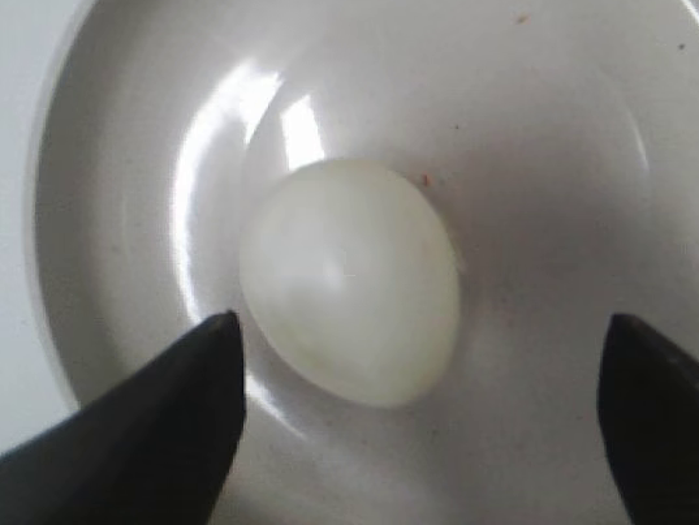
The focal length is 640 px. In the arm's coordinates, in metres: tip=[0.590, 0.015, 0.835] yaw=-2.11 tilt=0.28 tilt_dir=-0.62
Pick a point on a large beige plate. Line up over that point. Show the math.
Large beige plate: at (592, 69)
Spot straight below the gripper: (412, 288)
Offset right in the image ≈ 0.049 m
Offset up in the image ≈ 0.063 m
Image right, in the arm's axes = (cos(yaw), sin(yaw)) = (cos(-2.11), sin(-2.11)) = (-0.513, -0.858)
Image up, in the arm's axes = (-sin(yaw), cos(yaw)) = (0.858, -0.513)
Move = offset right * image right + offset up * image up = 0.049 * (-0.513, -0.858) + 0.063 * (0.858, -0.513) = (0.029, -0.074) m
New position = tip + move = (0.590, 0.015) + (0.029, -0.074) = (0.619, -0.059) m
Length of the move = sqrt(0.029^2 + (-0.074)^2) = 0.079 m
Lined up before moving (within 0.02 m)? 0.079 >= 0.02, so no
